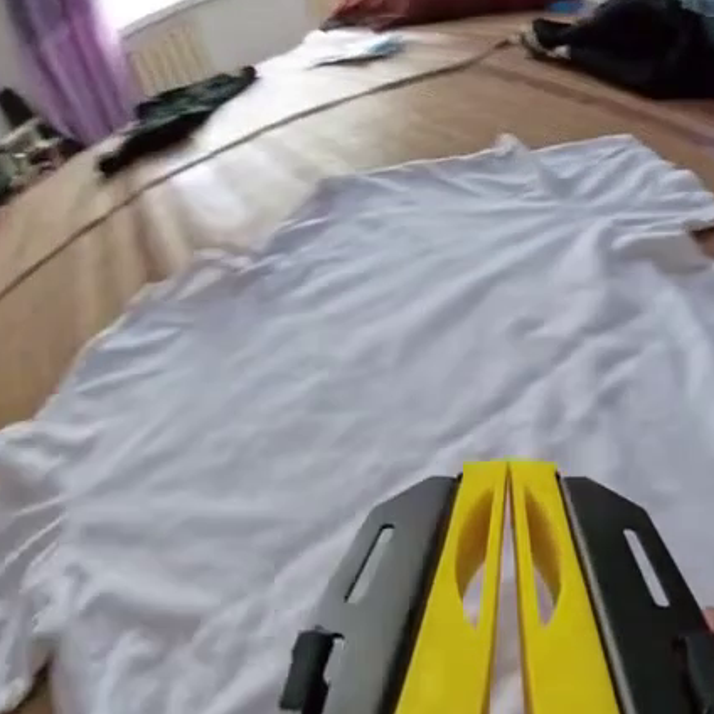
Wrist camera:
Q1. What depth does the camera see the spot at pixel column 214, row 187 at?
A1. ~132.0 cm

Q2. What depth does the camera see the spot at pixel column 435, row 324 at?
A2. ~63.8 cm

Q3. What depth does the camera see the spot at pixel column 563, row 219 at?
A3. ~74.7 cm

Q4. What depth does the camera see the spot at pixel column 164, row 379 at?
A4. ~77.4 cm

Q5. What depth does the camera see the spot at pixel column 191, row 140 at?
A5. ~183.3 cm

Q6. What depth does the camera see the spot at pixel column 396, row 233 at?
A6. ~85.2 cm

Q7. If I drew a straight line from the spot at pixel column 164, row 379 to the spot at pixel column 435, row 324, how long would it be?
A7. ~44.8 cm

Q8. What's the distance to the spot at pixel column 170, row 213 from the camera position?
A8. ~129.7 cm

